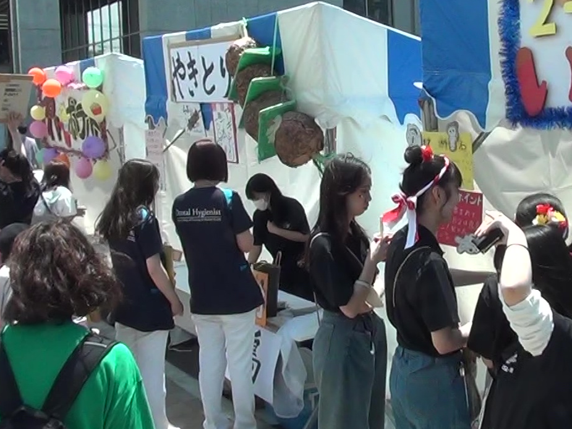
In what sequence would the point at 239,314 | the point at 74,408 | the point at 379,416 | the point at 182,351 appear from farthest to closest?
the point at 182,351 > the point at 239,314 > the point at 379,416 > the point at 74,408

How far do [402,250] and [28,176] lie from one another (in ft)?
14.8

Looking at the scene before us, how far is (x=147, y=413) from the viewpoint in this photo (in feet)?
7.26

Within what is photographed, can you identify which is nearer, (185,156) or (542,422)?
(542,422)

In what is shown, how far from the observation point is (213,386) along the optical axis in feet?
15.4

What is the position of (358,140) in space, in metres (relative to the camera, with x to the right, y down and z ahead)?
(0.49, -0.49, 5.00)

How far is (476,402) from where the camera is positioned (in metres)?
3.00

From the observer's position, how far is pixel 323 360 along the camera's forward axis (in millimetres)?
3320

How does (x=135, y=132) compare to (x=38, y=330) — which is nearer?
(x=38, y=330)

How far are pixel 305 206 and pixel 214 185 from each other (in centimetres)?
125

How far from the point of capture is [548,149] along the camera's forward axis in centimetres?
352

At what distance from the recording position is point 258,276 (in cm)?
479

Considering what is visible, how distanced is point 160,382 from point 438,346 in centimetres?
243

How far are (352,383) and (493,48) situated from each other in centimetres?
175

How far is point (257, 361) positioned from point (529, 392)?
260 centimetres

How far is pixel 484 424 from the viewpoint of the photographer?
2.56 meters

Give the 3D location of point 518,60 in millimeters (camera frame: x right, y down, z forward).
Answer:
(1115, -736, 3533)

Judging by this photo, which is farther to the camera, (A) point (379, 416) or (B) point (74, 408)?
(A) point (379, 416)

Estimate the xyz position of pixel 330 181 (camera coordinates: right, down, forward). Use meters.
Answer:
(0.19, -0.14, 3.23)

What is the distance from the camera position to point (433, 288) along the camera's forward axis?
8.52 ft

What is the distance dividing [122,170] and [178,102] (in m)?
2.46

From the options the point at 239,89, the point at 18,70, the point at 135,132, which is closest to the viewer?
the point at 239,89

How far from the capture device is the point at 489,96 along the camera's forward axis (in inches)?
146
